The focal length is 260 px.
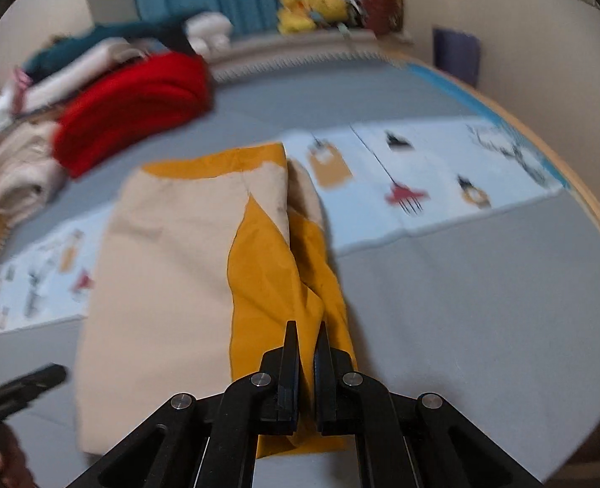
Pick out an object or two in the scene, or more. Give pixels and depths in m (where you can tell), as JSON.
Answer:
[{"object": "red blanket", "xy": [134, 104], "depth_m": 0.565}, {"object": "purple box", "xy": [456, 54]}]

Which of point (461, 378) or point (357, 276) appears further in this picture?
point (357, 276)

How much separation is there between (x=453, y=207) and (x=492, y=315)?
7.18 inches

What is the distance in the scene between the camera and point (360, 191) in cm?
39.6

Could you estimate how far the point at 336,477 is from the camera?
0.553 feet

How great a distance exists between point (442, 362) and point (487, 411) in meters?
0.085

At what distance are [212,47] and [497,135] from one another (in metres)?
1.186

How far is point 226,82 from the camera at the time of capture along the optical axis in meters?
0.940

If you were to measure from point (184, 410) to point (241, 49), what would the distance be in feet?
4.261

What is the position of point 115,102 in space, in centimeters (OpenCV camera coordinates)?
(-53.3, -41.8, 52.3)

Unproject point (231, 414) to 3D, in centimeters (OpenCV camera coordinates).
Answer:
(-1.9, 4.8, 6.0)

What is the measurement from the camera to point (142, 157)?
2.022 ft

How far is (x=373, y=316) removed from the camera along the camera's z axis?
0.890ft

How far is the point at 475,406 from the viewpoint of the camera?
0.183 meters

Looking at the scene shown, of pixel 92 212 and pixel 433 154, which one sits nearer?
pixel 433 154

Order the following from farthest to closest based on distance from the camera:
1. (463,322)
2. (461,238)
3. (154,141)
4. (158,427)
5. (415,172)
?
1. (154,141)
2. (415,172)
3. (461,238)
4. (463,322)
5. (158,427)

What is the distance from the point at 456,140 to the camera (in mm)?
469

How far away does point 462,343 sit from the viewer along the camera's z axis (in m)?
0.230
